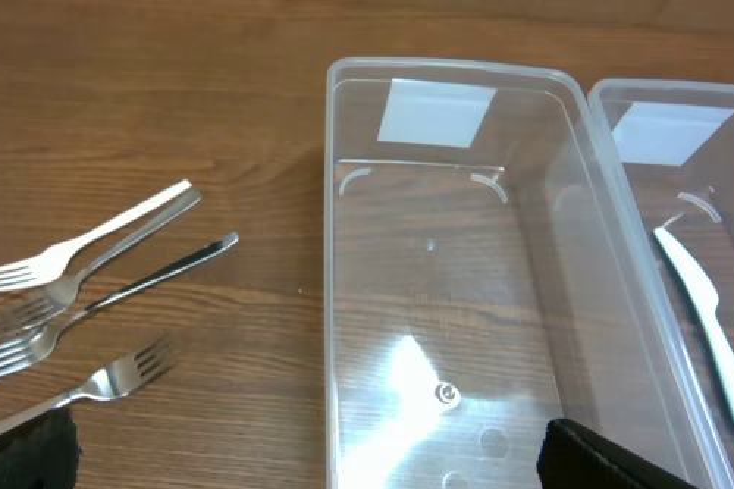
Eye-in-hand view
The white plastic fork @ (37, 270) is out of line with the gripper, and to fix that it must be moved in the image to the right.
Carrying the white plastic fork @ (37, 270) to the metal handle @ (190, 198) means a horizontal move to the right in the frame.
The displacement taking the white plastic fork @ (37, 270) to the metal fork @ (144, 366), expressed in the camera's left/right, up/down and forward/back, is 9.0 cm to the right, 6.5 cm down and 2.8 cm back.
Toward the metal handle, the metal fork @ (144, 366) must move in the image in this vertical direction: up.
